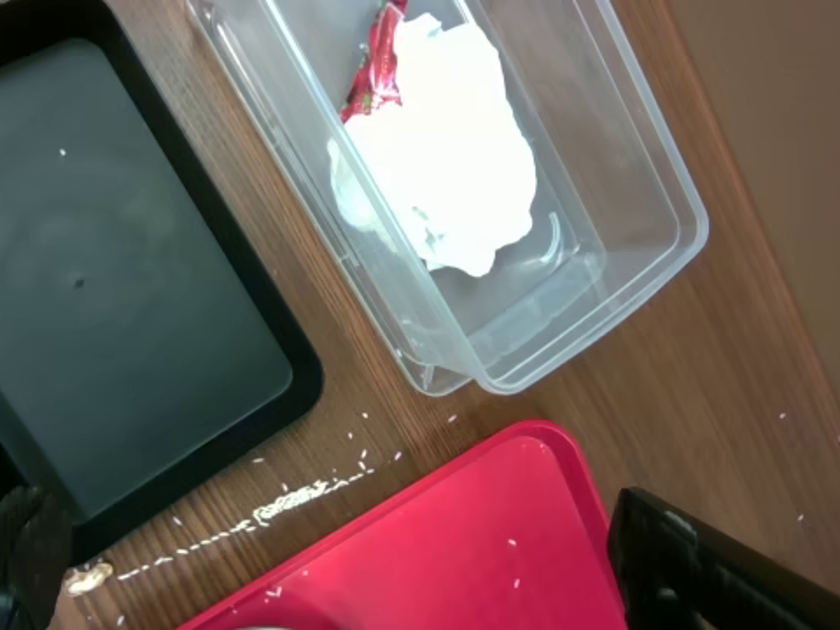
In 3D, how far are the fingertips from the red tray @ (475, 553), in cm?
35.3 cm
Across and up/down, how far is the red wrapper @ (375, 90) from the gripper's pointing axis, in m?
right 0.024 m, then up 0.043 m
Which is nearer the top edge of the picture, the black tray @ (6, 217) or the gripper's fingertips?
the black tray @ (6, 217)
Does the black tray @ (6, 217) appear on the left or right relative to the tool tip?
left
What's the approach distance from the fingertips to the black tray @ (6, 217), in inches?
9.5 in
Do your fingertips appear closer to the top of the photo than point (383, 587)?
yes
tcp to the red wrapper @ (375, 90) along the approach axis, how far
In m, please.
0.317 m
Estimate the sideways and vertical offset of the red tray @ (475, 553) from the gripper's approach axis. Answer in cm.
right 9.8 cm, then down 25.9 cm
